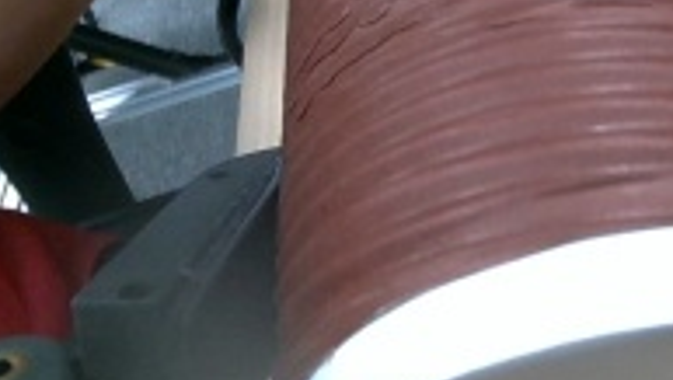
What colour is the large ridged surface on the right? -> It is reddish-brown.
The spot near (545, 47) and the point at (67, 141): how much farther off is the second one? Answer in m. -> 0.408 metres
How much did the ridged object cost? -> Can't tell from the photo.
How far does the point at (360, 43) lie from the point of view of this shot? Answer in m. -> 0.072 metres
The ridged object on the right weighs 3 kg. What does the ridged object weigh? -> It weighs 3 kg.
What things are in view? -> There is a large ridged curved object with a white rim, a dark grey block-like part, something red, a pale wooden strip and some black parts.
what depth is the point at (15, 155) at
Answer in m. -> 0.463 metres
